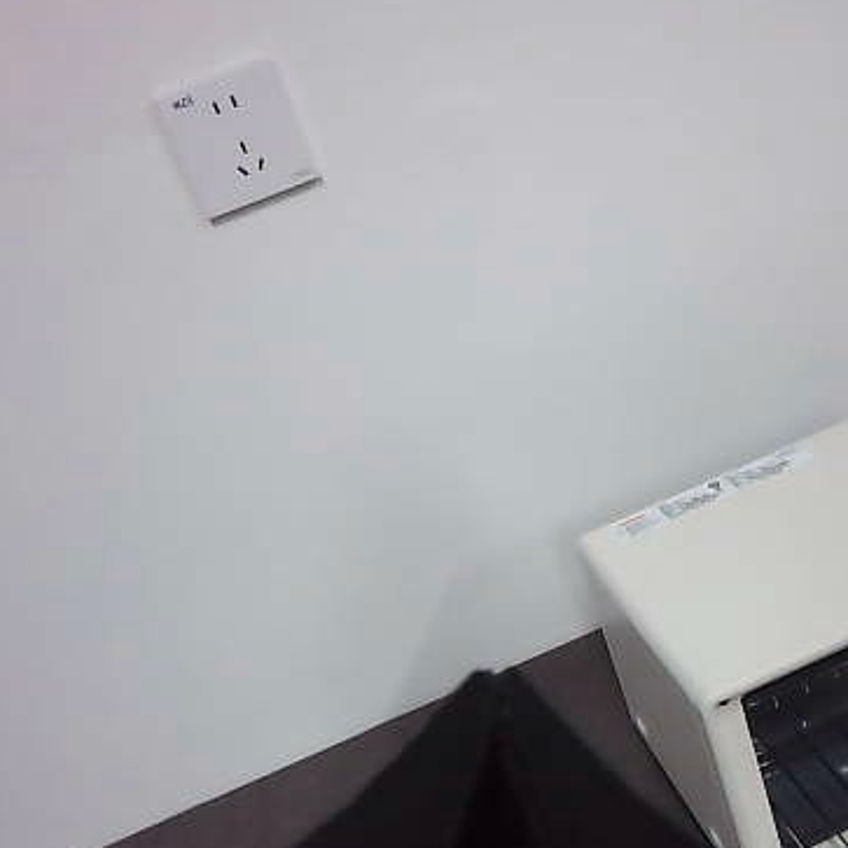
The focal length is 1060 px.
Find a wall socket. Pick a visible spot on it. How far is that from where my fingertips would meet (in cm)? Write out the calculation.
Where the fingertips would meet: at (503, 747), depth ≈ 12.3 cm
Wall socket: at (237, 138), depth ≈ 74.3 cm
Ahead = object depth − fingertip depth = 74.3 − 12.3 = 62.0 cm
Right of the fingertips ≈ -18.1 cm
Down from the fingertips ≈ -27.7 cm
Total distance = √(ahead² + right² + down²) = √(62.0² + (-18.1)² + (-27.7)²) = 70.3 cm
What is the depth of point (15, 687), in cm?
86.0
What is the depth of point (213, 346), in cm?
79.5
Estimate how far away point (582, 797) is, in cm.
9.6
